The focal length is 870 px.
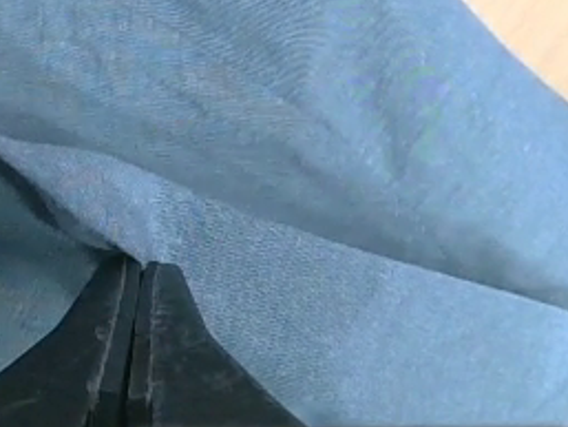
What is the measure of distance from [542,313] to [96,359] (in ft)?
0.56

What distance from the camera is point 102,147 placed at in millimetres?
154

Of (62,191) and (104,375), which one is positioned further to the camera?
(62,191)

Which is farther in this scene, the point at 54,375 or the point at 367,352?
the point at 367,352

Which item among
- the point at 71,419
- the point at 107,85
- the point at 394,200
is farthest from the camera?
the point at 394,200

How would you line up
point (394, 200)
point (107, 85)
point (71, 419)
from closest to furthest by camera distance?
1. point (71, 419)
2. point (107, 85)
3. point (394, 200)

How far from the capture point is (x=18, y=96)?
141 millimetres

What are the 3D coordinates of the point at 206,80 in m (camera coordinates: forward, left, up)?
(0.161, 0.015, 0.025)

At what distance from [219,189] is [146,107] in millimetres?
25

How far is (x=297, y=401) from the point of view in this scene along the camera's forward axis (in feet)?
0.66

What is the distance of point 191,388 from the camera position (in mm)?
89

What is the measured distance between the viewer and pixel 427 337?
221 mm

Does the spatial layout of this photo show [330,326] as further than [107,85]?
Yes

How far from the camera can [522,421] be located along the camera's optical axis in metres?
0.25

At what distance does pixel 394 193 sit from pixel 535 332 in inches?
2.90

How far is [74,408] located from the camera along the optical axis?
0.272 feet

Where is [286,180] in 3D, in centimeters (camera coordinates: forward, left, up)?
(17.9, 0.0, 0.7)

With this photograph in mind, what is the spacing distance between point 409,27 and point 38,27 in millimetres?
79

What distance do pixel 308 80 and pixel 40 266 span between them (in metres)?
0.06

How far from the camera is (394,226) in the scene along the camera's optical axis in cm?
20.1

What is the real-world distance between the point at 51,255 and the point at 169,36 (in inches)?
1.78

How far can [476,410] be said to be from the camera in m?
0.24

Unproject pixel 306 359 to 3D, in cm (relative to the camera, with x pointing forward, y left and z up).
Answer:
(19.9, -0.5, -3.3)
